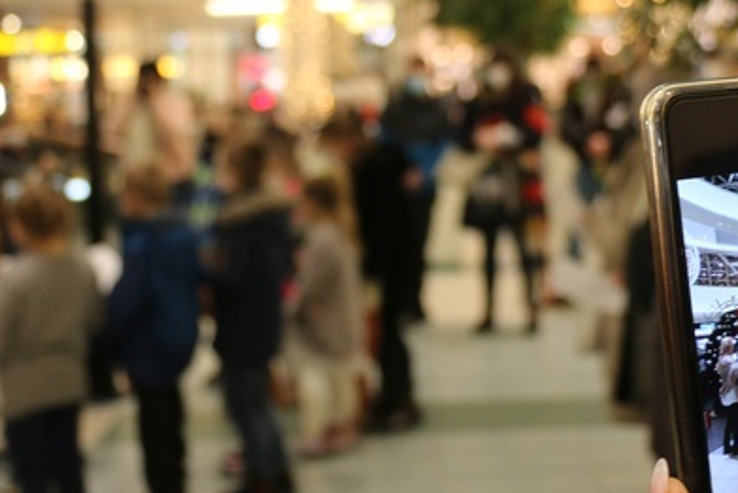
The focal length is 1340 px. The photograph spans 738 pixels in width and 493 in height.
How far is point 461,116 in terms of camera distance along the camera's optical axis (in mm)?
9472

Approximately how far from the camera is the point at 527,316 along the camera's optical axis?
9.26 meters

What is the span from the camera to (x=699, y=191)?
3.44ft

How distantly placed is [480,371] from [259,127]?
1.95 metres

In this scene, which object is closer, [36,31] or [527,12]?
[36,31]

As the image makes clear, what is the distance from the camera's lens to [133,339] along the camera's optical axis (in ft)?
17.0

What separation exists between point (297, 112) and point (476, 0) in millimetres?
2205

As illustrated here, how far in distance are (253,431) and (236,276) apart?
64 centimetres

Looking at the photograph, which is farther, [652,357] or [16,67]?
[16,67]

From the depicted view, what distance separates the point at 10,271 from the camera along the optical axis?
489 cm

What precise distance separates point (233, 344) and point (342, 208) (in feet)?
3.30

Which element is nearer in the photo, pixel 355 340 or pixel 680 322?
pixel 680 322

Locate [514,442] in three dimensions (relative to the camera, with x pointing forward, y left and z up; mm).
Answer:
(6312, -685, -921)

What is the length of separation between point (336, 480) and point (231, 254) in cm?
119

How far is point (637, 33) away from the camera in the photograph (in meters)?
3.70

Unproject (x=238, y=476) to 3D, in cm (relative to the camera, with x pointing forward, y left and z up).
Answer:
(577, 55, -97)

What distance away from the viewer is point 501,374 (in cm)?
776

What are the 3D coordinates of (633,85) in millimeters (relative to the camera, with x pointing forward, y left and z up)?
(4962, -994, 603)

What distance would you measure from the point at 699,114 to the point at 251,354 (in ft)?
15.0

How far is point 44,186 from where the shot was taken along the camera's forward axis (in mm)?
5026

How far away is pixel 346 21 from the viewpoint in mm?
23261

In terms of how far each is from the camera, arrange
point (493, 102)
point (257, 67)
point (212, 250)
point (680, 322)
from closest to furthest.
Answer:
1. point (680, 322)
2. point (212, 250)
3. point (493, 102)
4. point (257, 67)

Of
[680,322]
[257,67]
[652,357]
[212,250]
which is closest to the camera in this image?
[680,322]
